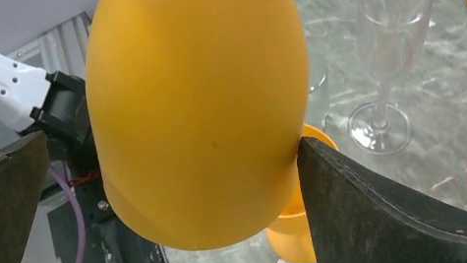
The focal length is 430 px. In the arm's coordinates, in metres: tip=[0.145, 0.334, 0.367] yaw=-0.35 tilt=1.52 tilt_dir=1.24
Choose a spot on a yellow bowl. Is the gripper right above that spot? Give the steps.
Yellow bowl: pixel (287, 231)
Where the gripper would land: (170, 145)
Gap right in the image ≈ 0.016 m
Gap up in the image ≈ 0.045 m (measured parallel to the ground, though from here the point appears below the landing spot)
Image right, in the arm's axes = (cos(yaw), sin(yaw)) = (cos(-0.35), sin(-0.35)) = (0.939, -0.343)
Image up, in the arm's axes = (-sin(yaw), cos(yaw)) = (0.343, 0.939)
Move = gap right × image right + gap up × image up = 0.016 × (0.939, -0.343) + 0.045 × (0.343, 0.939) = (0.030, 0.037) m
New position = tip + move = (0.145, 0.334) + (0.030, 0.037) = (0.175, 0.371) m
Length of the move = √(0.030² + 0.037²) = 0.048 m
Lined up (within 0.02 m)? 0.048 ≥ 0.02, so no
